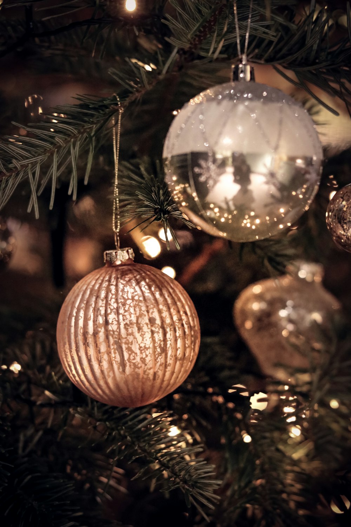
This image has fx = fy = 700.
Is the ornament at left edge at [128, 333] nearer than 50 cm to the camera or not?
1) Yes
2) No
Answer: 1) Yes
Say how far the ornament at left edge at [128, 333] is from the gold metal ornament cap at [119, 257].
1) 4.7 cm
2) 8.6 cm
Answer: 1) 4.7 cm
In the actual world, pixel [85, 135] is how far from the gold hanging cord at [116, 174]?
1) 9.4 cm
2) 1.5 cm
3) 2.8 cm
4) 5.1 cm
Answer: 3) 2.8 cm
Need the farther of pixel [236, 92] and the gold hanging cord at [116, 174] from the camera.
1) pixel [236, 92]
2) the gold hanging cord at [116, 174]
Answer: 2) the gold hanging cord at [116, 174]
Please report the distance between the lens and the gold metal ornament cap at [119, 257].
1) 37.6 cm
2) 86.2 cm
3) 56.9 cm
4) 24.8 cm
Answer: 1) 37.6 cm
